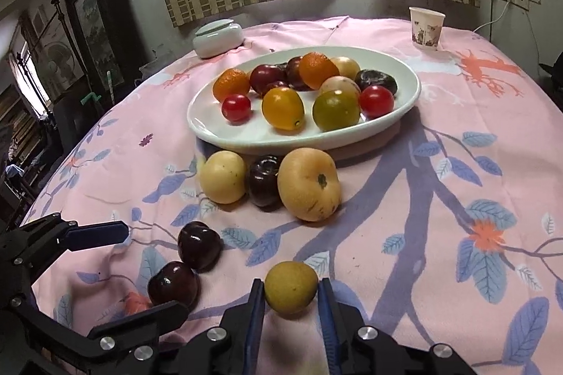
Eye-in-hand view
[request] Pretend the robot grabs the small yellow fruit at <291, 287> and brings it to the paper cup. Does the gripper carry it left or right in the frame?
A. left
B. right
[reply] B
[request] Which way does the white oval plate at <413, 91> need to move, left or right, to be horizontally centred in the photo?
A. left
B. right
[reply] A
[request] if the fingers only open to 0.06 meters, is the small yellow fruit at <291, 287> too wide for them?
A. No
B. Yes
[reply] A
